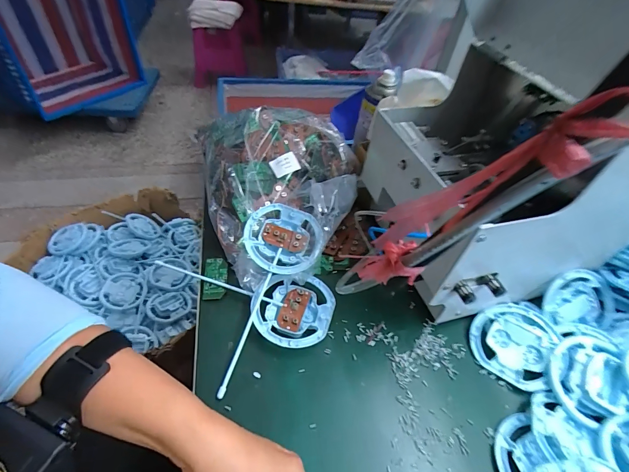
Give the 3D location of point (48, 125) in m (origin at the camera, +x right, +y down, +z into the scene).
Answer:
(-1.363, -0.569, 1.725)

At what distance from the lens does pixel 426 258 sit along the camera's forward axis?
0.208 meters

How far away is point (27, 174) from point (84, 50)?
739 millimetres

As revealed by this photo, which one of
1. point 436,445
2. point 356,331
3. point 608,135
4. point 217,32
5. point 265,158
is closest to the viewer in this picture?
point 608,135

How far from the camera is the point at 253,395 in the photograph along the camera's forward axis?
361 mm

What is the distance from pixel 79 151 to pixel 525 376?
2.043 m

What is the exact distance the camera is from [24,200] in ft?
4.900

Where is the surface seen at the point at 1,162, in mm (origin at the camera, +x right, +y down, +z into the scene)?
(-1462, -345, 1571)

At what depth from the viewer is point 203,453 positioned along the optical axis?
241mm

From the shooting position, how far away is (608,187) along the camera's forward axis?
307 mm

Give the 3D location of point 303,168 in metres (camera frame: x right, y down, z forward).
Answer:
(-0.017, -0.103, 0.511)

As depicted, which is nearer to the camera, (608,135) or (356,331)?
(608,135)

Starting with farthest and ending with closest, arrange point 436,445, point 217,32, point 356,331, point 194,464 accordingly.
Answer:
1. point 217,32
2. point 356,331
3. point 436,445
4. point 194,464

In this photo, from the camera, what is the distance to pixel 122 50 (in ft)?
5.692

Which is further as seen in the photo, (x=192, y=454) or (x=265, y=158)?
(x=265, y=158)

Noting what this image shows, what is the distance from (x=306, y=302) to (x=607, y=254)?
411mm

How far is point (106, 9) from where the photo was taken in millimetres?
1640

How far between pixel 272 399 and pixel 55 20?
2.218 metres

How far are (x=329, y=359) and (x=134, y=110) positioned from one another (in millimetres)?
1914

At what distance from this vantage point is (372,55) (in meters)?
0.649

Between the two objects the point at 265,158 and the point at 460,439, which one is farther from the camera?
the point at 265,158

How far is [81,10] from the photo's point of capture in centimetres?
167.0

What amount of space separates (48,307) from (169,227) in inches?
30.18
